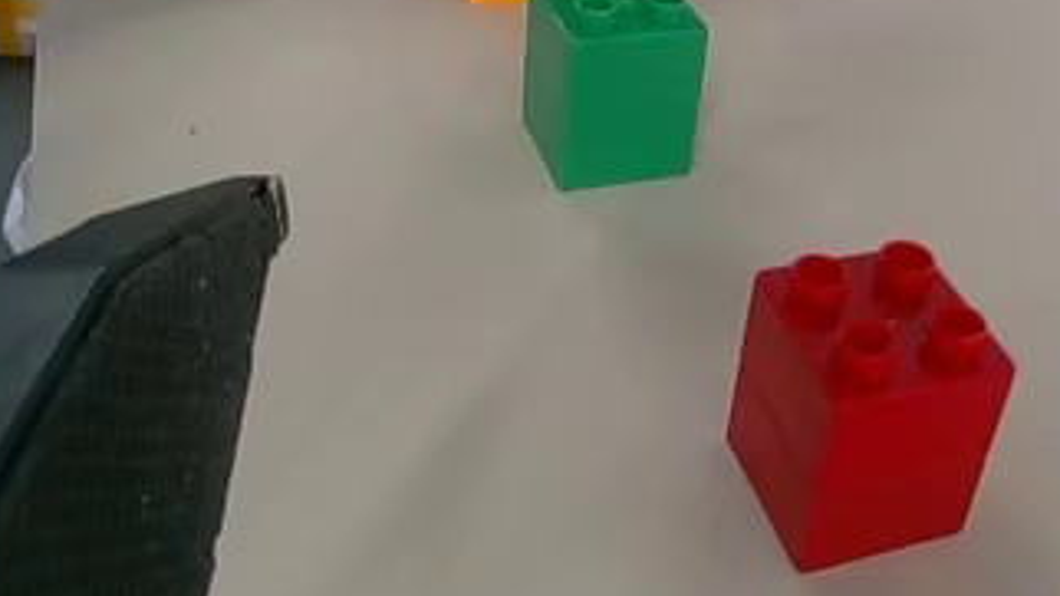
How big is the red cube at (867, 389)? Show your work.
Physical size ~ 4.8 cm
Edges: (831, 255), (910, 544)
Apparent size = sqrt((910 - 831)**2 + (544 - 255)**2) = 300 px
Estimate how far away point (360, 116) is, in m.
0.30
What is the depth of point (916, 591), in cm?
20.4
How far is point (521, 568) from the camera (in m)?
0.20
